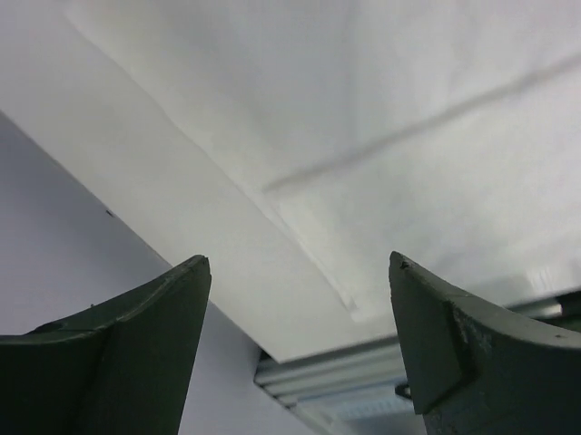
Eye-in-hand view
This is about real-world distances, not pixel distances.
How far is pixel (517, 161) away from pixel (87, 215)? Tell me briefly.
About 15.0 inches apart.

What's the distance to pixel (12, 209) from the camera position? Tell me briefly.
Roughly 12.3 inches from the viewpoint.

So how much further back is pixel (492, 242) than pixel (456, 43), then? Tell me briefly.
3.1 inches.

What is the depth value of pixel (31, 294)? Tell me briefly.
11.9 inches or so.

